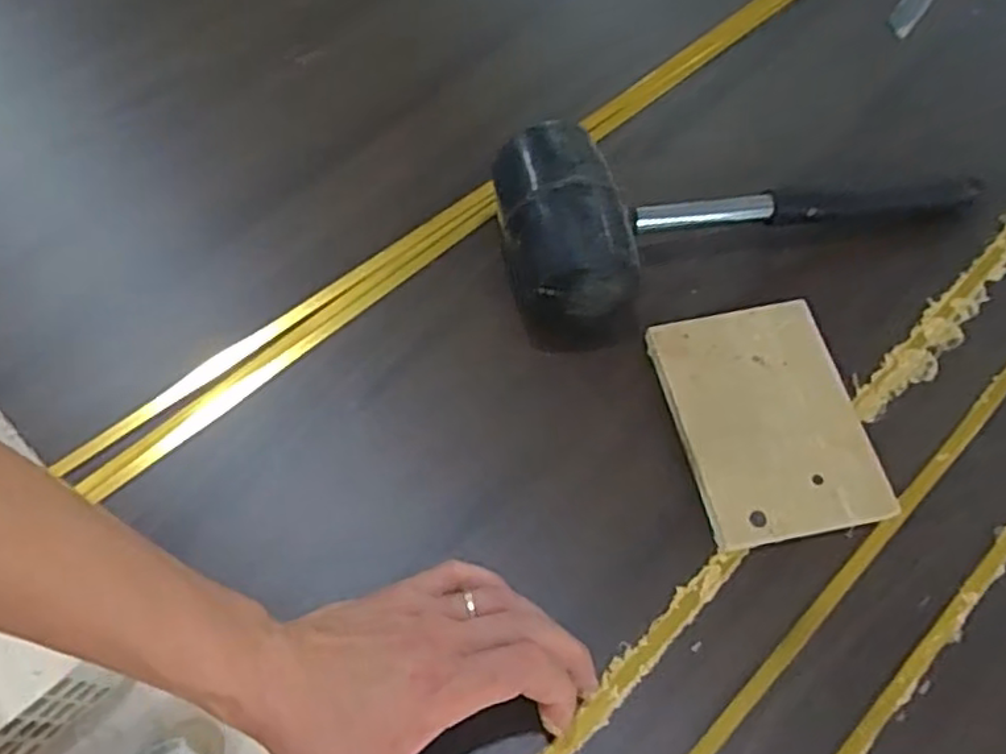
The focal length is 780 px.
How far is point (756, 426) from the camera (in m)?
0.444
